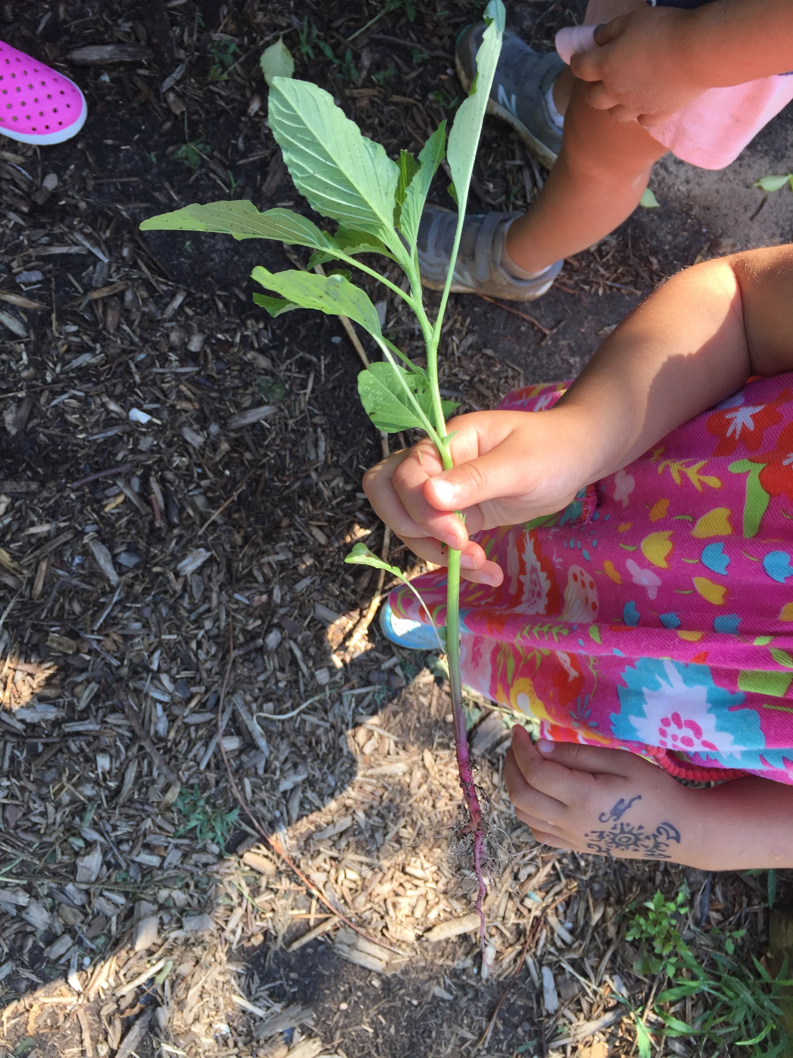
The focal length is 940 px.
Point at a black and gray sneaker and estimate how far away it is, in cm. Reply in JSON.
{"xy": [475, 256], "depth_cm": 80.7}
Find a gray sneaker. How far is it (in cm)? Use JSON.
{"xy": [517, 88], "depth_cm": 82.6}
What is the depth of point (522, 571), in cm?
65.2
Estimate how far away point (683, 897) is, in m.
0.817
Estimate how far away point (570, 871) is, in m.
0.810
